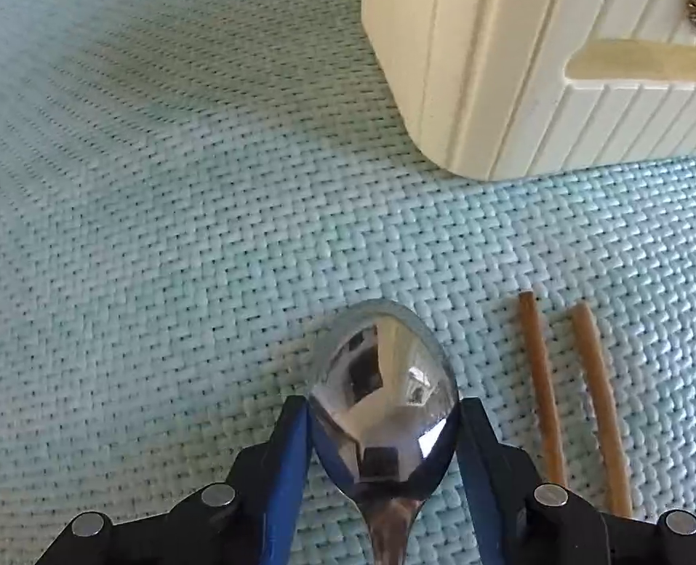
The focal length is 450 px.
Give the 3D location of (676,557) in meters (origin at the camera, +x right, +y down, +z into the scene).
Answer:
(0.051, 0.044, 0.047)

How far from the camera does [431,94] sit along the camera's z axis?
0.125 metres

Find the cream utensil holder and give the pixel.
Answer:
[531,33]

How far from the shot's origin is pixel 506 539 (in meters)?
0.062

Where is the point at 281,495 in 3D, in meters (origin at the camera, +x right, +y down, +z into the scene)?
(-0.013, 0.040, 0.078)

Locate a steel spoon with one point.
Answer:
[382, 397]

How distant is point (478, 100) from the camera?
4.42 inches

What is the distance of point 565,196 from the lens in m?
0.149

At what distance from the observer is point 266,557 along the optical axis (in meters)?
0.061

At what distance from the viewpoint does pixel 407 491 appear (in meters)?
0.088

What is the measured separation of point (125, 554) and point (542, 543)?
0.070m

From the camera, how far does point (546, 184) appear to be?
151 mm

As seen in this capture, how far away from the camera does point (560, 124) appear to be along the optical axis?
124 millimetres

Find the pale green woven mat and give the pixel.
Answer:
(131,251)
